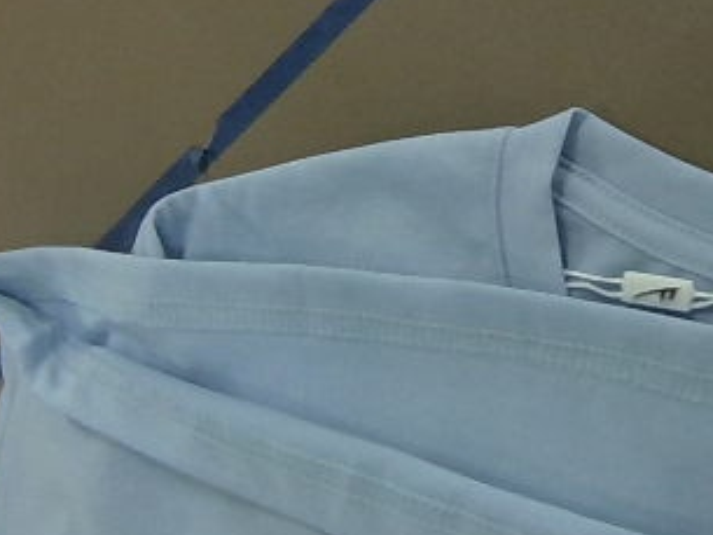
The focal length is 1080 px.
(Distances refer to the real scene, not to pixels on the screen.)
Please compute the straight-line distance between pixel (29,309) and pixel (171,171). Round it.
0.06 metres
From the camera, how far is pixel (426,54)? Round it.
0.31 metres
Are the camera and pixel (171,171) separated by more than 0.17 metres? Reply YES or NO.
YES
